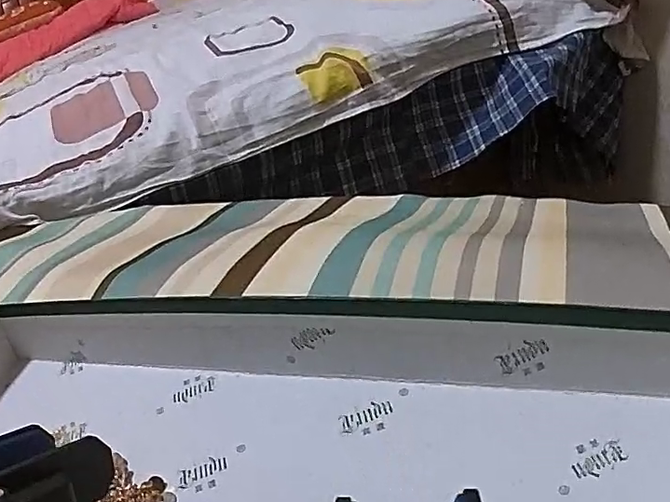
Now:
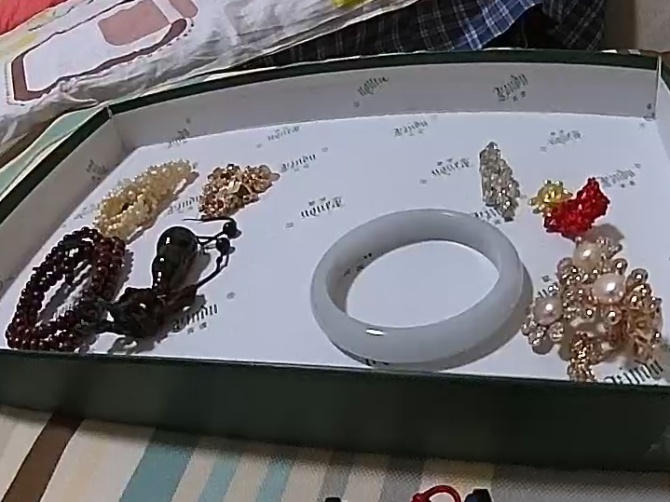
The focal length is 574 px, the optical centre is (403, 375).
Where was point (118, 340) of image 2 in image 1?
out of view
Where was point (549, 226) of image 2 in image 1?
out of view
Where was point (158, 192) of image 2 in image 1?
hidden
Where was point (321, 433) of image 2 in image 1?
out of view
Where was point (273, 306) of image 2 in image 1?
out of view
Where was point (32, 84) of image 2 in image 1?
out of view
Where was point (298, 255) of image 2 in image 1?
out of view
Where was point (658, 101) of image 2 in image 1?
out of view
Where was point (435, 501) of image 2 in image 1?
out of view
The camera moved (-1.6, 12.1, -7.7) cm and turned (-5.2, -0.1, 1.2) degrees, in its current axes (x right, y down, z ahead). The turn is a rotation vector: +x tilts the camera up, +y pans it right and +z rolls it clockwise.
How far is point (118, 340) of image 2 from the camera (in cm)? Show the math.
Same point in image 1: out of view, so can't triangulate
Depth ~ 19.6 cm
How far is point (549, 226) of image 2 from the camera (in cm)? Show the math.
Same point in image 1: out of view, so can't triangulate
Depth ~ 19.9 cm
